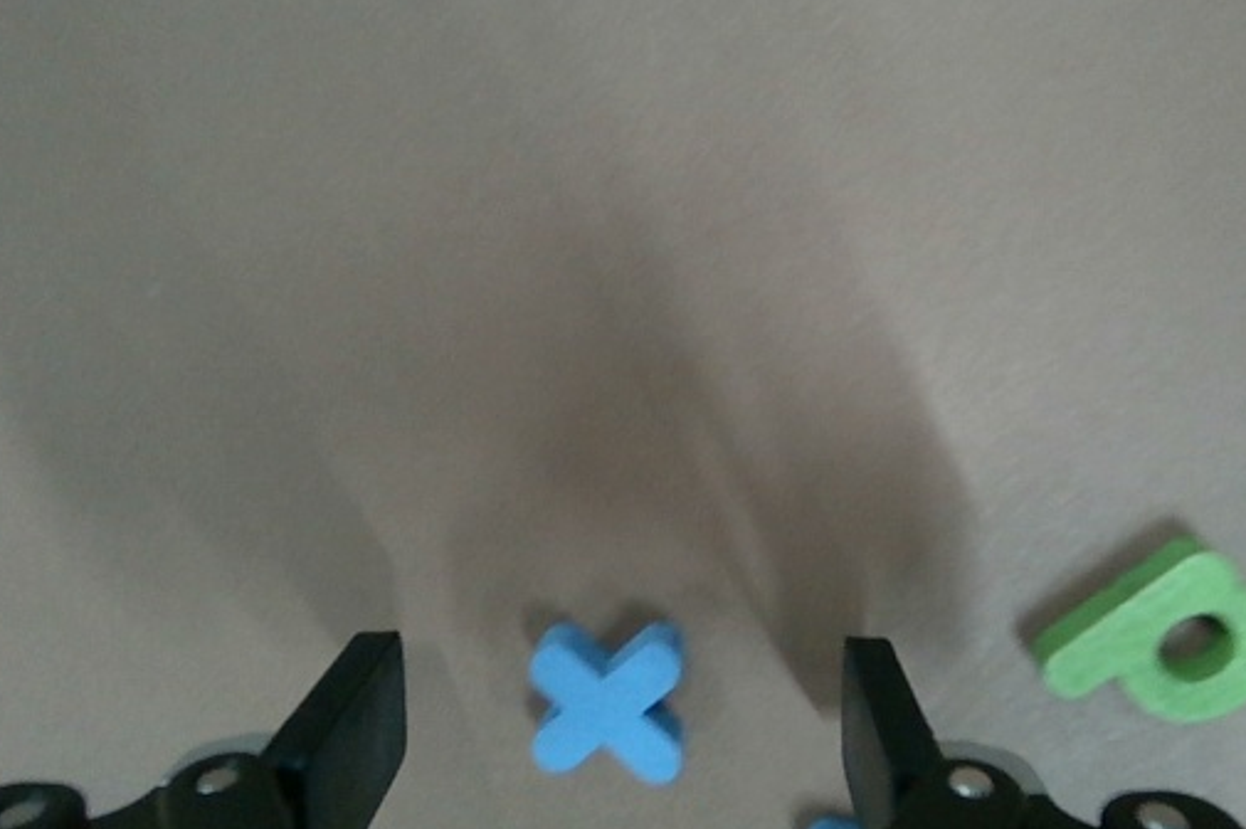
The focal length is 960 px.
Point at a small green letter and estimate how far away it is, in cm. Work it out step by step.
Position in the image: (1109, 637)
Edge pixels: (1113, 582), (1208, 717)
Size in pixels = √((1208 - 1113)² + (717 - 582)²) = 165 px
Actual size ≈ 2.5 cm
Distance = focal length × actual size / size in pixels = 960 × 2.5 / 165 = 14.5 cm
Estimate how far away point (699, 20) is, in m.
0.141
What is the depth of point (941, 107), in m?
0.141
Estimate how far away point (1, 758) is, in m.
0.168
